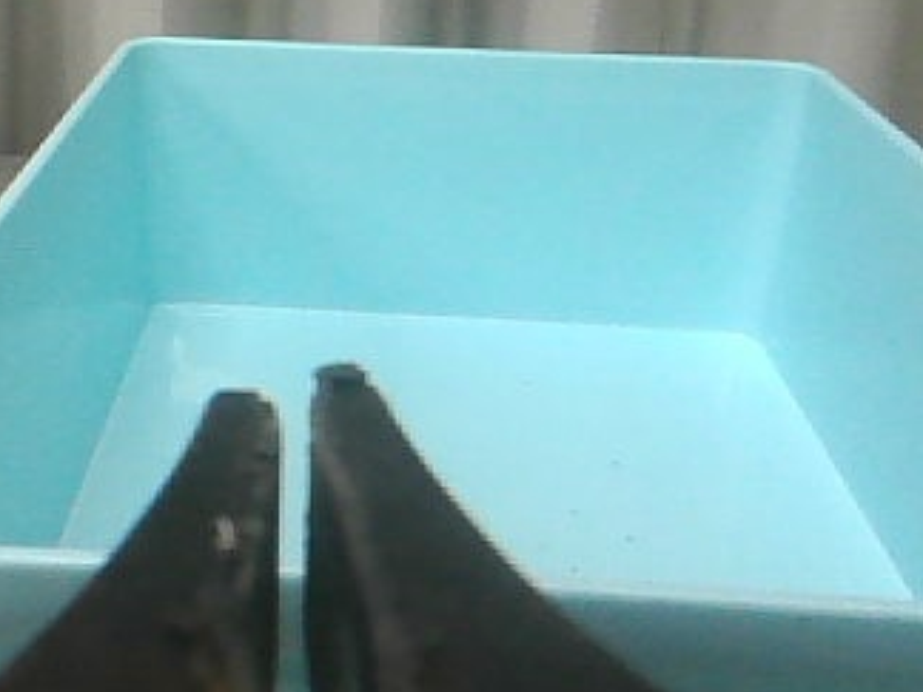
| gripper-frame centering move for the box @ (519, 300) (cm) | 8.6 right and 14.8 down |
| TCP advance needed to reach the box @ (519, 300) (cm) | 34.5 |
